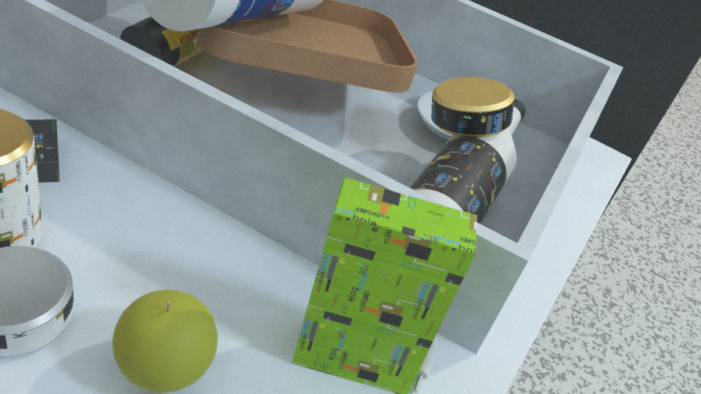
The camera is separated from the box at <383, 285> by 487 mm.
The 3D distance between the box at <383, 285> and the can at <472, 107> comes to 279 mm.
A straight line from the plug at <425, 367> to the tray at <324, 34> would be 435 mm long.
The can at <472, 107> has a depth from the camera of 700 mm.
